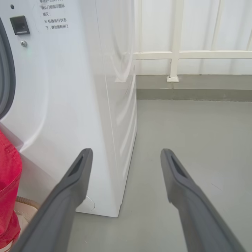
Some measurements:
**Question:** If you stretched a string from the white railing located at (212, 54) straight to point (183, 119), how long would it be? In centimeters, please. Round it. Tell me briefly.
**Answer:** About 44 centimeters, straight-line.

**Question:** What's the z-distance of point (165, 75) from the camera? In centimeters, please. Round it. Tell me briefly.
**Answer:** 117 centimeters, roughly.

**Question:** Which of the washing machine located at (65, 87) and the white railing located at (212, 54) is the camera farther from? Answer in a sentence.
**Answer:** The more distant is the white railing.

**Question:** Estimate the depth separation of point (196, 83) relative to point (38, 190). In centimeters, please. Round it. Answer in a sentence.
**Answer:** Point (196, 83) is 64 centimeters farther back.

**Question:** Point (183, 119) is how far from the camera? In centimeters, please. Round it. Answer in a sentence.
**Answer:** I'd estimate 85 centimeters.

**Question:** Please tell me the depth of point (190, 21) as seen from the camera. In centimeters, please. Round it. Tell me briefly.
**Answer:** 99 centimeters or so.

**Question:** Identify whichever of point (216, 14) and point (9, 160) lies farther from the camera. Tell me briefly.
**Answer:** Looks like point (216, 14).

